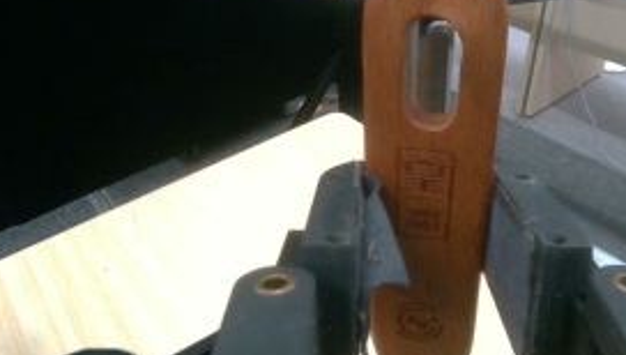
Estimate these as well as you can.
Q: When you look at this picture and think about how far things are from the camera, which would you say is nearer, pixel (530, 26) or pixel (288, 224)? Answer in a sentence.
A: That would be pixel (288, 224).
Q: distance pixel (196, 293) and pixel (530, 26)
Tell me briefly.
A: About 167.4 centimetres apart.
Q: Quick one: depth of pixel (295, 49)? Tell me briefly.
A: Approximately 128.7 centimetres.
